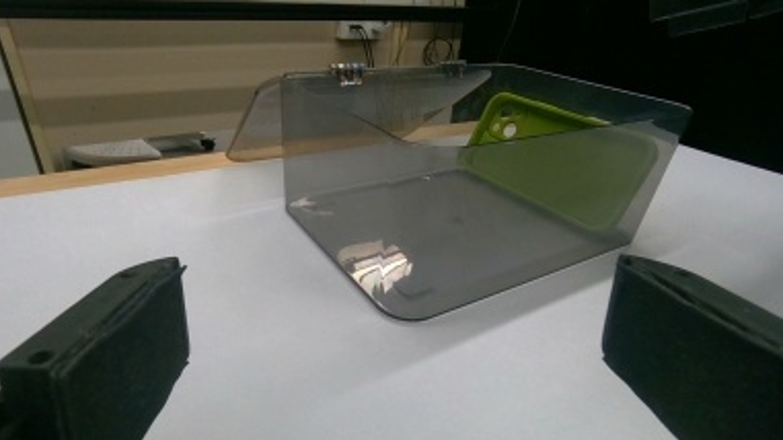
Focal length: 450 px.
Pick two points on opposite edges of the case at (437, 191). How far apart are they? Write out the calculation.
Actual span ≈ 25.2 cm
Opposite edges: (287, 194), (655, 188)
Apparent span = sqrt((655 - 287)^2 + (194 - 188)^2) = 368 px
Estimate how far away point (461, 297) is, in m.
0.25
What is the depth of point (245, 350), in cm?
21.7
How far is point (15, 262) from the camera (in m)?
0.27
